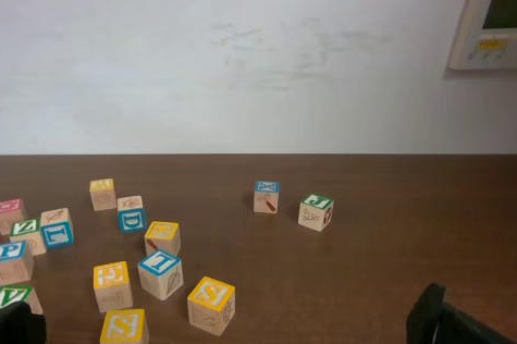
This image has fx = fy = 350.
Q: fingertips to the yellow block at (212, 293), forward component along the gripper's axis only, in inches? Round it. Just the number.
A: 6
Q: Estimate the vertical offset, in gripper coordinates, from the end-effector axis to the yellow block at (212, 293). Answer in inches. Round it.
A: down: 5
